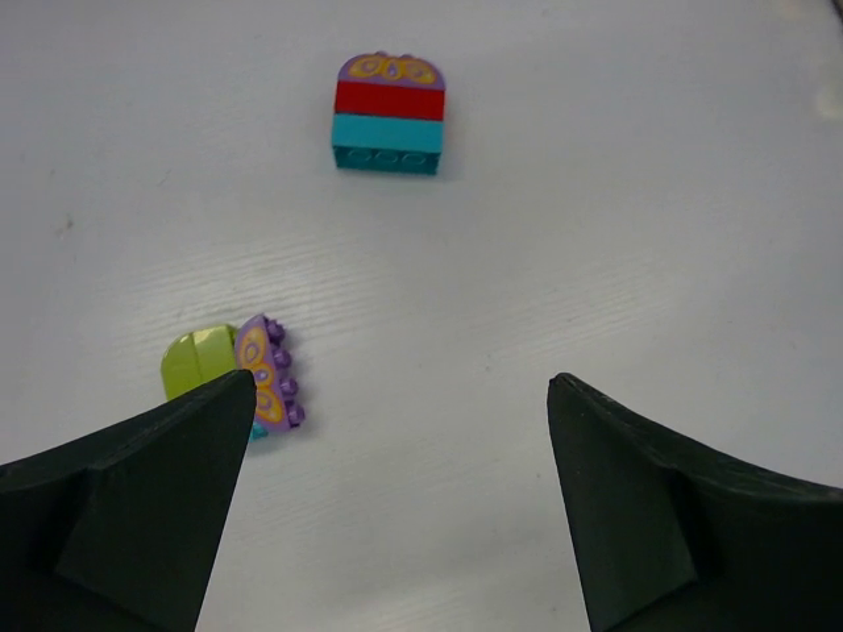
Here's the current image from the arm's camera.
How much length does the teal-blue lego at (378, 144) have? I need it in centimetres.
Best guess, 6.2 cm.

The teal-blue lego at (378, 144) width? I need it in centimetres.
I'd put it at 3.1 cm.

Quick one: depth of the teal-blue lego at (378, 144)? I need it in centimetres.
It's 29.0 cm away.

